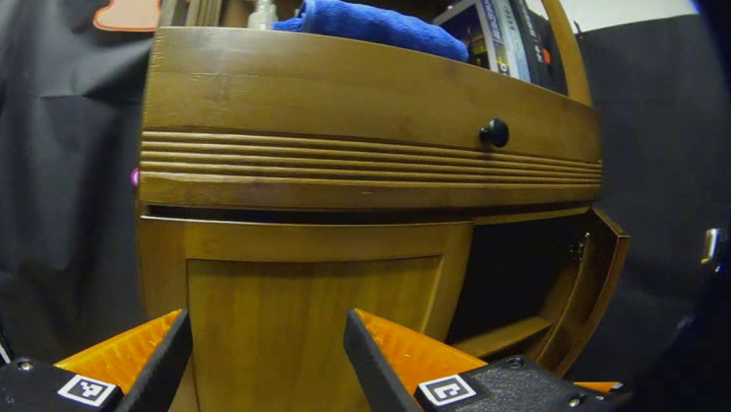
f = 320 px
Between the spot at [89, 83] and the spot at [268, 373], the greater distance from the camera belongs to the spot at [89, 83].
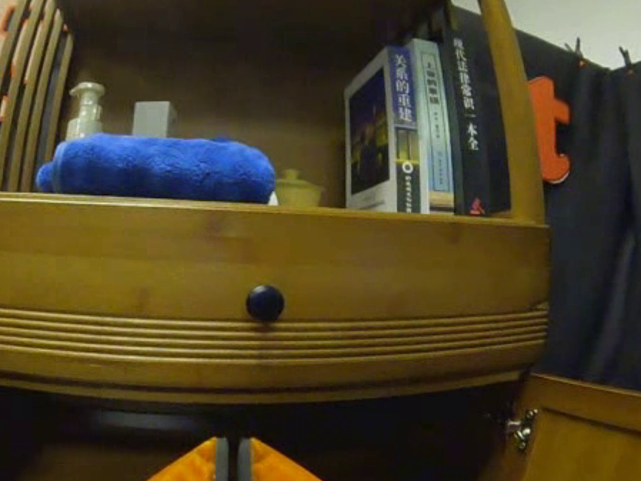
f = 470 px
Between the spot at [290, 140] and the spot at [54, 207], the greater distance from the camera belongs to the spot at [290, 140].
